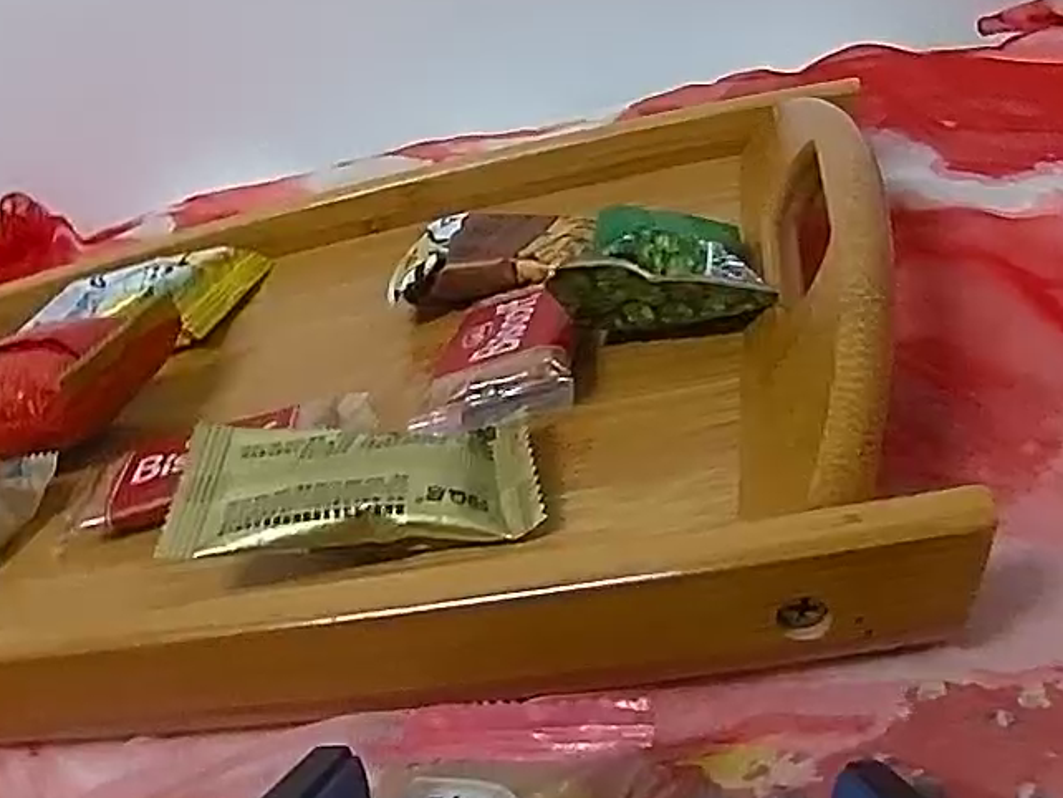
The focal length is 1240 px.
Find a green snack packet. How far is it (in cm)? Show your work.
Position in the image: (663, 270)
Edge pixels: (549, 277), (754, 263)
Apparent span = √((754 - 549)² + (277 - 263)²) = 205 px
Actual span ≈ 4.7 cm
Distance from the camera = focal length × actual span / apparent span = 1240 × 4.7 / 205 = 28.4 cm
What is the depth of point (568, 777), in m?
0.17
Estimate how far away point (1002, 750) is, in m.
0.17
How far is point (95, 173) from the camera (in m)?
0.71
